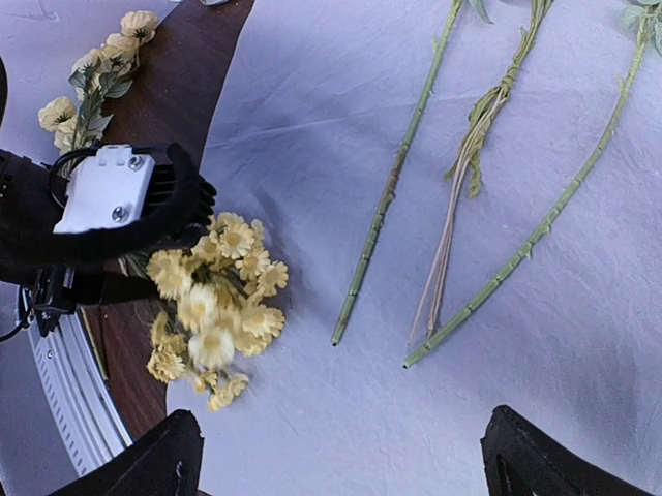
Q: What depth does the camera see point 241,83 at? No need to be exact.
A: about 28 cm
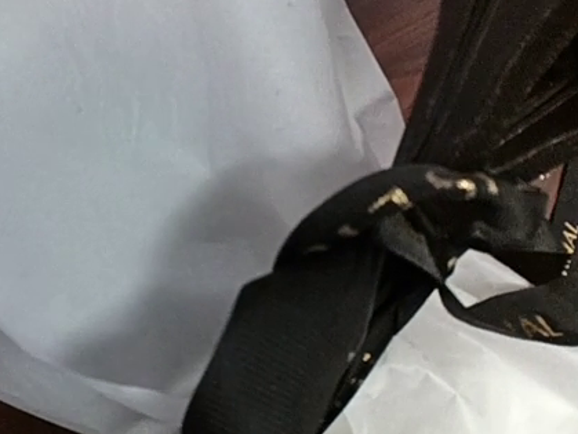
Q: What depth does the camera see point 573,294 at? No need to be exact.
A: about 12 cm
